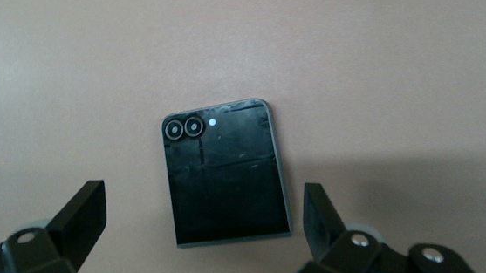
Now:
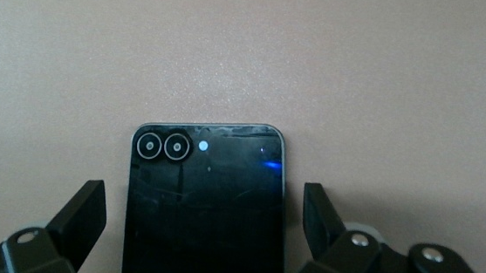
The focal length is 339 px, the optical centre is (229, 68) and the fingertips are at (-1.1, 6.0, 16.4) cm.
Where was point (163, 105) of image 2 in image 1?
[178, 99]
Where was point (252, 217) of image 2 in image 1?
[256, 167]
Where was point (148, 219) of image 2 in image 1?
[185, 180]
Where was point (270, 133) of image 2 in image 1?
[257, 103]
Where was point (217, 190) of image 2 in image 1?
[228, 151]
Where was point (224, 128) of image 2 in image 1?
[224, 107]
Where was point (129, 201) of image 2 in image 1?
[168, 172]
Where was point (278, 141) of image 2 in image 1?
[264, 108]
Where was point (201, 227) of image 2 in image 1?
[223, 179]
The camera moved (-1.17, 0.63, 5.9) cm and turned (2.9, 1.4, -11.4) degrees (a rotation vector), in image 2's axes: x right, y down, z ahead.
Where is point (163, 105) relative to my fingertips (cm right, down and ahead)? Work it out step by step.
Same point in image 1: (178, 99)
Lens distortion: small
Without the rotation = (178, 99) rotated by (-2.9, -1.4, 11.4) degrees = (162, 105)
Parallax in x = 162 − 163 = -1 px, too small to triangulate
Depth ≈ 18.1 cm
Right of the camera = (x − centre x) × depth ÷ focal length = (163 − 229) × 18.1 ÷ 339 = -3.5 cm
Down from the camera = (y − centre y) × depth ÷ focal length = (105 − 68) × 18.1 ÷ 339 = 2.0 cm
From the fingertips = (right, down, depth) − fingertips = (-3.5, 2.0, 18.1) − (-1.1, 6.0, 16.4) = (-2.4, -4.0, 1.7) cm
Between the fingers? no
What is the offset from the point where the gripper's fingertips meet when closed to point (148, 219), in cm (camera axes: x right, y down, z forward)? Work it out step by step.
Same point in image 1: (185, 180)
Lens distortion: small
Without the rotation = (185, 180) rotated by (-2.9, -1.4, 11.4) degrees = (152, 188)
Parallax in y = 188 − 219 = -31 px
Pixels from centre = 188 − 68 = 120 px
Depth = (focal length × move down − pixels from centre × move ahead) ÷ parallax = (339 × 0.63 − 120 × 5.9) ÷ (-31) = (213.57 − 708) ÷ (-31) = -494.43 ÷ (-31) = 15.9 cm
Right of the camera = (x − centre x) × depth ÷ focal length = (148 − 229) × 15.9 ÷ 339 = -3.8 cm
Down from the camera = (y − centre y) × depth ÷ focal length = (219 − 68) × 15.9 ÷ 339 = 7.1 cm
From the fingertips = (right, down, depth) − fingertips = (-3.8, 7.1, 15.9) − (-1.1, 6.0, 16.4) = (-2.7, 1.1, -0.5) cm
Between the fingers? maybe
